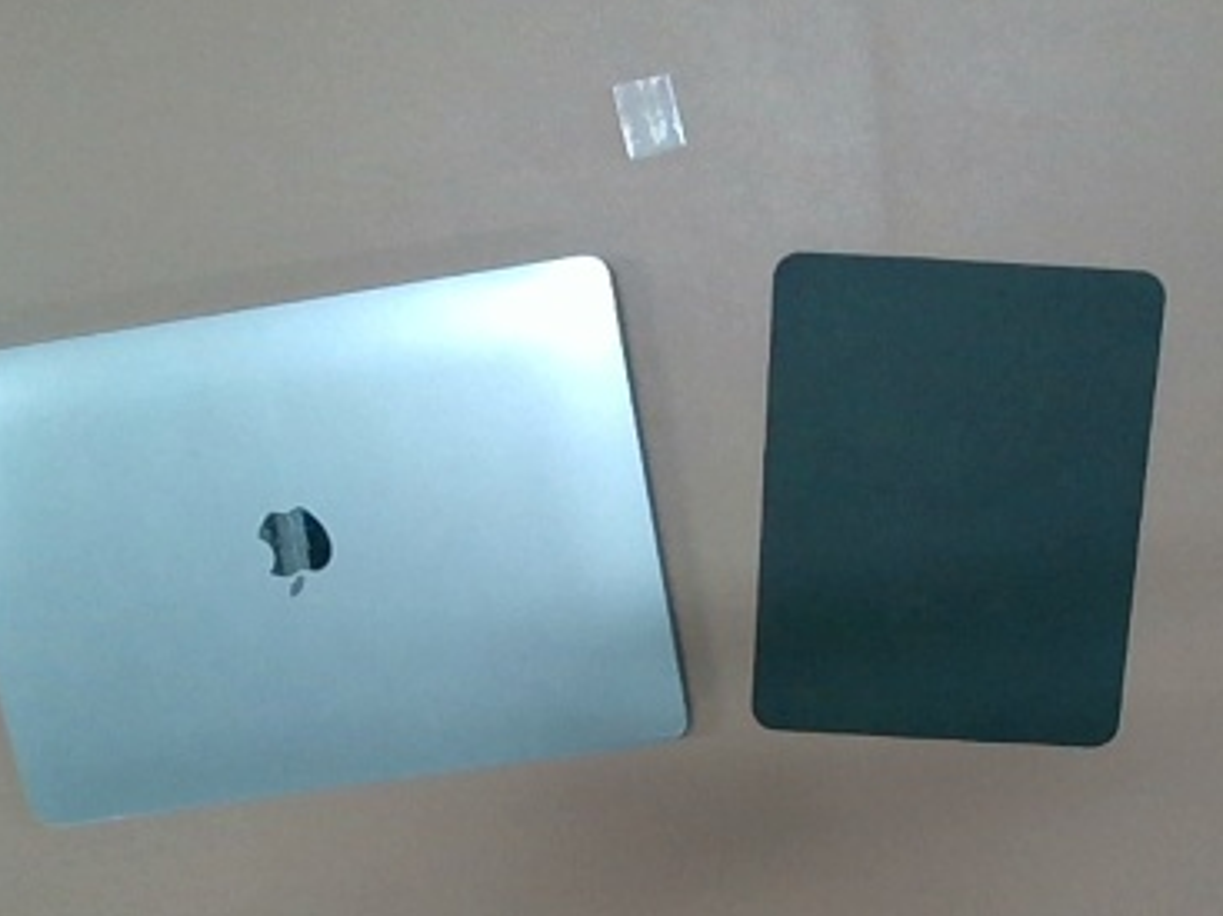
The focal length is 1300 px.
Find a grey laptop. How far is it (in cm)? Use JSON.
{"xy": [331, 537], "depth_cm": 55.1}
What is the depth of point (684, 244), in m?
0.536
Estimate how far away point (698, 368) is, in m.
0.546
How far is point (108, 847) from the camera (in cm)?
59.5
